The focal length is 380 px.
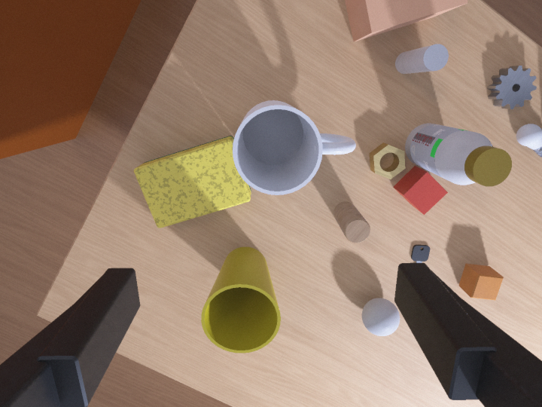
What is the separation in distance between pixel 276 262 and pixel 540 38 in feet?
3.308

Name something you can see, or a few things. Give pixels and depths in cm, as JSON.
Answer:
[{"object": "cup", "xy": [242, 307], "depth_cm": 40.7}, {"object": "sponge", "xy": [192, 182], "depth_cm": 37.5}, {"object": "cylinder", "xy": [351, 222], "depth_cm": 36.6}, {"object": "mug", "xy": [281, 148], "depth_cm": 39.8}, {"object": "nut", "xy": [395, 165], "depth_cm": 40.0}, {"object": "cube", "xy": [420, 189], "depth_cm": 38.5}]

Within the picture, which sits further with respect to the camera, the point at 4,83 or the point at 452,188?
the point at 4,83

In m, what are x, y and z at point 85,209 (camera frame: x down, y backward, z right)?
(0.018, -1.082, -0.532)

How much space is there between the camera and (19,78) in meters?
0.646

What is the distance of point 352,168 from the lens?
1.347 feet

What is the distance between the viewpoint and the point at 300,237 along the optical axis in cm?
43.3

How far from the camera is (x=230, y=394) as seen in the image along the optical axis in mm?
495

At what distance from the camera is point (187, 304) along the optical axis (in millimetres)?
454

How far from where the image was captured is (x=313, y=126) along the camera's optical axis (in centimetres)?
28.5

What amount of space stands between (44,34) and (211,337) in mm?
605

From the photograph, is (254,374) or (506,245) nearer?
(506,245)

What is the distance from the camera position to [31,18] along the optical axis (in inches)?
23.22

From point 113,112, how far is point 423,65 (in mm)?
888

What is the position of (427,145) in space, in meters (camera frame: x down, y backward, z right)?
(-0.054, -0.353, 0.146)

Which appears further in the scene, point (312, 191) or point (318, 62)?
point (312, 191)

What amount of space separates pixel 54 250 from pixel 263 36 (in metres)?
1.024

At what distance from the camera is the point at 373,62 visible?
1.244 ft
